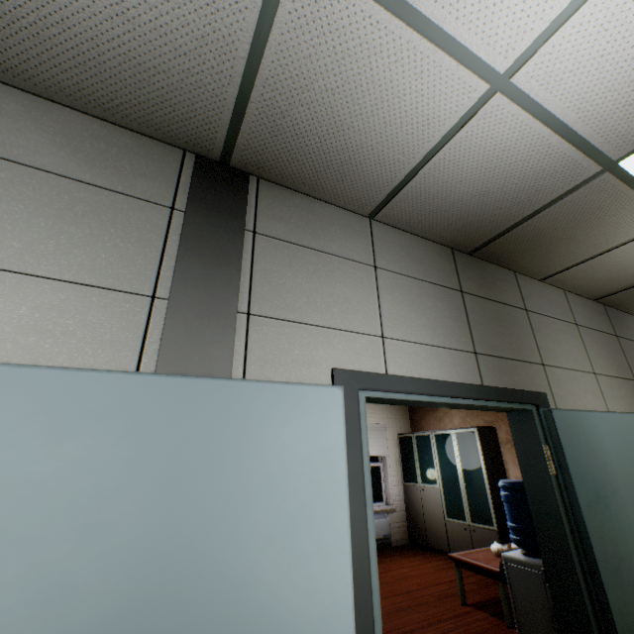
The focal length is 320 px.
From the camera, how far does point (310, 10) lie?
1.17 m

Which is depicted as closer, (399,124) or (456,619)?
(399,124)

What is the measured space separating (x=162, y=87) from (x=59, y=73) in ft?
1.36

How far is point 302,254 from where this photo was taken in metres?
1.83

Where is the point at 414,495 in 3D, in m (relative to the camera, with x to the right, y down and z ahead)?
(2.09, 3.83, 6.79)

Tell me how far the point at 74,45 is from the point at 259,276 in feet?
3.80

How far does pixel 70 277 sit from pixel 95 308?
0.51 feet

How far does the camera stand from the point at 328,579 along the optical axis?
1081 millimetres

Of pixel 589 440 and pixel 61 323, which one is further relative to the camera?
pixel 589 440

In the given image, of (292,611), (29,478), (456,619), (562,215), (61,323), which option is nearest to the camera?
(29,478)

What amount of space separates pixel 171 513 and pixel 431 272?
6.87 feet

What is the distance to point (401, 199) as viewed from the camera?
6.73 feet

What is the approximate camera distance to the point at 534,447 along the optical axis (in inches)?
88.2

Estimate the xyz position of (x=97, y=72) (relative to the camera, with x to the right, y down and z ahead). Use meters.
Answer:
(-0.93, -1.04, 1.35)

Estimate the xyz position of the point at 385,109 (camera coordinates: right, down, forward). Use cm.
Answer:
(33, -99, 151)

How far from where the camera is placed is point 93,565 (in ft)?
2.88

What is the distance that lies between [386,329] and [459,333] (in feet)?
2.15

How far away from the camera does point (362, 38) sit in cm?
125

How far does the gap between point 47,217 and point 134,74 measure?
0.71 metres

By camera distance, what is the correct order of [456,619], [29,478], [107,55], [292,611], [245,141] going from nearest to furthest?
[29,478]
[292,611]
[107,55]
[245,141]
[456,619]

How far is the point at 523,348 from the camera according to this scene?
2.54 m

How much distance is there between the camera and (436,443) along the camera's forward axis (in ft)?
21.4

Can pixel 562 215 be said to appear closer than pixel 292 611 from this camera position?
No
